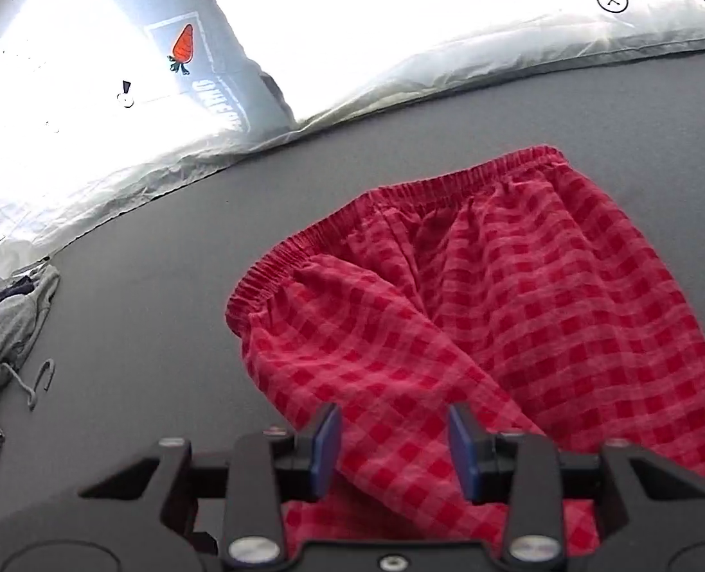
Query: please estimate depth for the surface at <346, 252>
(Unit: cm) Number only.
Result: 31.3
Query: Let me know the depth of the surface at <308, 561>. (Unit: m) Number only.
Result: 0.054
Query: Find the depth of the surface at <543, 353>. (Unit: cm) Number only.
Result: 20.2
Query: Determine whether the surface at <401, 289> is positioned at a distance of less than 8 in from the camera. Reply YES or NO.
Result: NO
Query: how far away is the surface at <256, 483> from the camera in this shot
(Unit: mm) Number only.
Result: 76
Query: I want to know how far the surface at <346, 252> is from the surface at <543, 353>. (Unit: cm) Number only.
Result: 15.2
